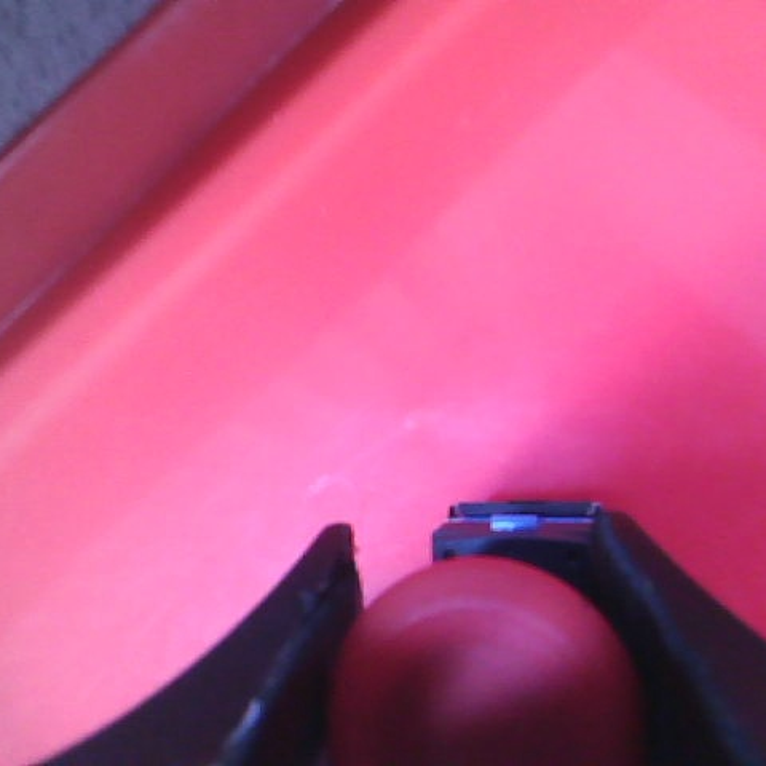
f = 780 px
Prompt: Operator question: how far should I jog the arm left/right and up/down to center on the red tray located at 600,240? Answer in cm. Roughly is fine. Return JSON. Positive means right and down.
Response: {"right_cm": 3, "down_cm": -3}

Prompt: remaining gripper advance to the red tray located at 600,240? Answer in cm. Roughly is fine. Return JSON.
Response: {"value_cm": 9}

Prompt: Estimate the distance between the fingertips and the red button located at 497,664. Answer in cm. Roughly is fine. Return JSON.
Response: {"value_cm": 3}

